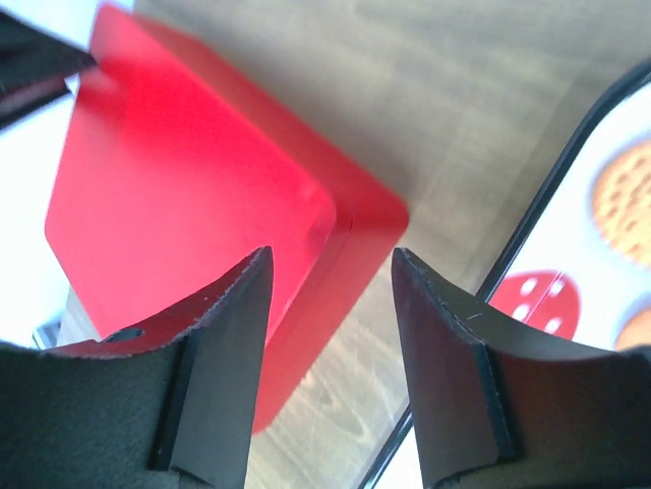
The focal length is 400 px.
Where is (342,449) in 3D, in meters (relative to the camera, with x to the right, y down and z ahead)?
(0.003, 0.123, 0.227)

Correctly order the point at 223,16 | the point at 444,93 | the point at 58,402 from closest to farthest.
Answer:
the point at 58,402, the point at 444,93, the point at 223,16

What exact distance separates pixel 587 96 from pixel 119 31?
10.63 inches

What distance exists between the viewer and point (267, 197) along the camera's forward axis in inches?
7.14

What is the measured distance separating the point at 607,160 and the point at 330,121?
149 millimetres

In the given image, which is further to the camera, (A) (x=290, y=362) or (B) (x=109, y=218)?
(B) (x=109, y=218)

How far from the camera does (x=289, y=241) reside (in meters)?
0.17

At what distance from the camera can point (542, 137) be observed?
0.17 metres

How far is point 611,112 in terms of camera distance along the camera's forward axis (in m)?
0.15

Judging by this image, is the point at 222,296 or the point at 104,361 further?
the point at 222,296

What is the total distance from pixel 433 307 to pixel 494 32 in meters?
0.16

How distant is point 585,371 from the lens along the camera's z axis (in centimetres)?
4.0

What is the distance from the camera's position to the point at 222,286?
0.330 ft

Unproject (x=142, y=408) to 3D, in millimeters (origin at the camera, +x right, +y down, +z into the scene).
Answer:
(-26, 23, 53)

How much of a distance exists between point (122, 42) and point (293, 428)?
268 mm

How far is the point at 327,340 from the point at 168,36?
223 mm

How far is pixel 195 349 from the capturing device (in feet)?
0.23

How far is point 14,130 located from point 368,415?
0.42m

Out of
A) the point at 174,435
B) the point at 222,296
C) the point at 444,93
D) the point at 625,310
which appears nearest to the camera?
the point at 174,435

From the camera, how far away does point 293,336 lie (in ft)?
0.64

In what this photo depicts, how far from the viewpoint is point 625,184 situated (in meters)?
0.14

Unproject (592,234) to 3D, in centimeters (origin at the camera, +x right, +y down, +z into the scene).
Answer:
(10.1, -0.1, 15.5)
